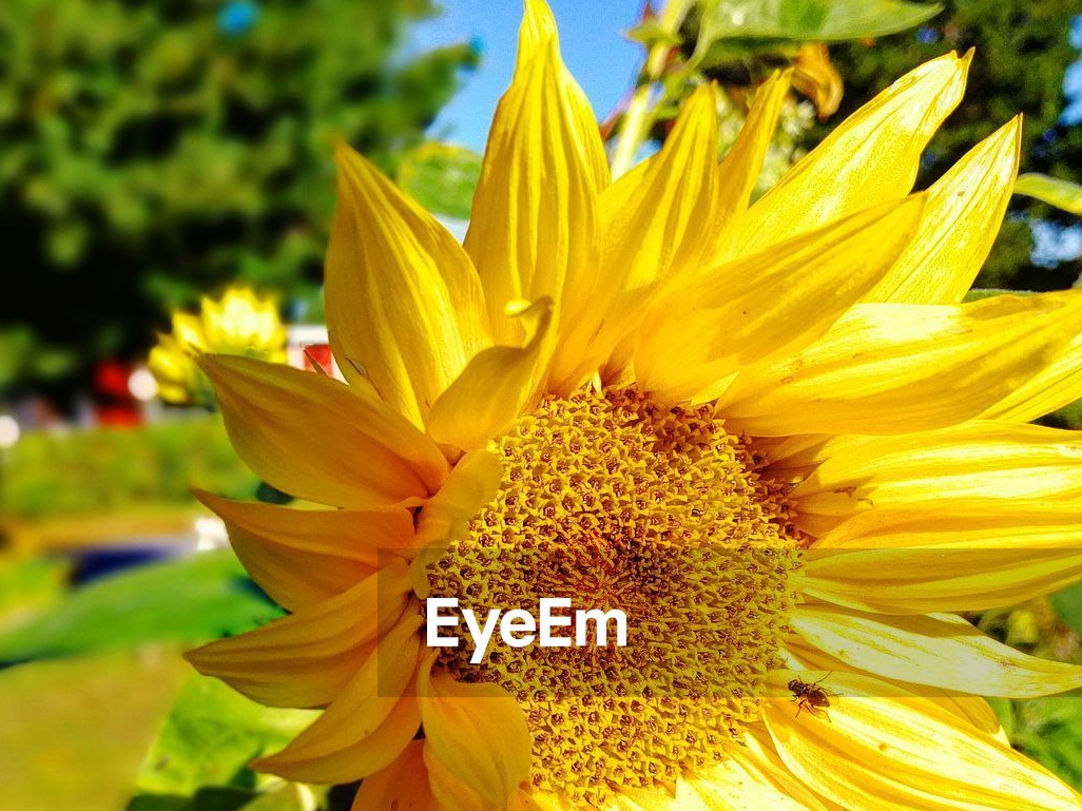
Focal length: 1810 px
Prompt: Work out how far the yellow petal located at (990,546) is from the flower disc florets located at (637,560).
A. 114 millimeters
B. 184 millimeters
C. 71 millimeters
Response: C

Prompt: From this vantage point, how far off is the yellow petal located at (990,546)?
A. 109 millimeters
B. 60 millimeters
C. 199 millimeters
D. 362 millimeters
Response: D

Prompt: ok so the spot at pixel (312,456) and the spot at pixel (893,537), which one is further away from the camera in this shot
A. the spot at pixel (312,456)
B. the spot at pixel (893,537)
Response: B

